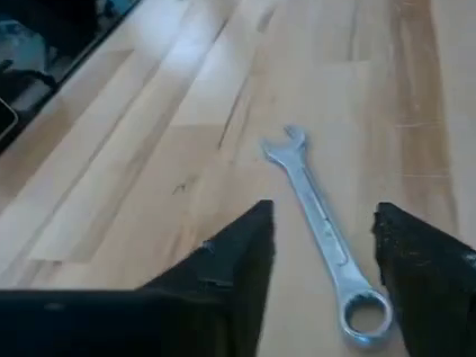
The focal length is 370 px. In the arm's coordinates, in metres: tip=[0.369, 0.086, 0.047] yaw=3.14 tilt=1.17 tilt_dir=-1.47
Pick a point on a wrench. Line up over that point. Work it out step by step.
Wrench: at (358, 295)
Where the gripper would land: (346, 293)
Offset right in the image ≈ 0.004 m
Offset up in the image ≈ -0.001 m
Image right, in the arm's axes = (cos(yaw), sin(yaw)) = (cos(3.14), sin(3.14)) = (-1.000, 0.002)
Image up, in the arm's axes = (-sin(yaw), cos(yaw)) = (-0.002, -1.000)
Move = offset right · image right + offset up · image up = 0.004 · (-1.000, 0.002) + (-0.001) · (-0.002, -1.000) = (-0.004, 0.001) m
Target = tip + move = (0.369, 0.086) + (-0.004, 0.001) = (0.365, 0.087) m
Distance to move = √((-0.004)² + 0.001²) = 0.004 m
Already lined up (within 0.02 m)? 0.004 < 0.02, so yes
